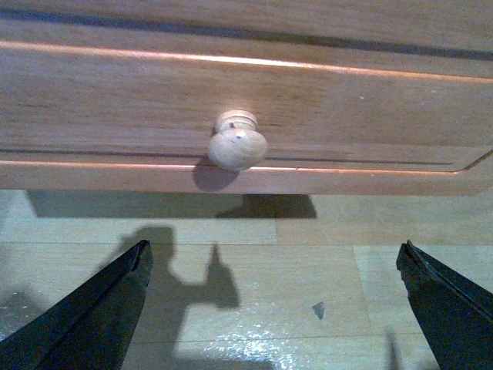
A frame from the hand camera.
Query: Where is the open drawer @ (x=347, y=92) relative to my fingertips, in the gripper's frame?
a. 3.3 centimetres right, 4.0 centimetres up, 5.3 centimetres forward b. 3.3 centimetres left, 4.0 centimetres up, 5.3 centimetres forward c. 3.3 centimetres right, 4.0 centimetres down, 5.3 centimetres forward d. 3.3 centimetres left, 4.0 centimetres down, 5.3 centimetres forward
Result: a
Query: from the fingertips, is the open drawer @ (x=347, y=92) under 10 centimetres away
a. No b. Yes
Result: b
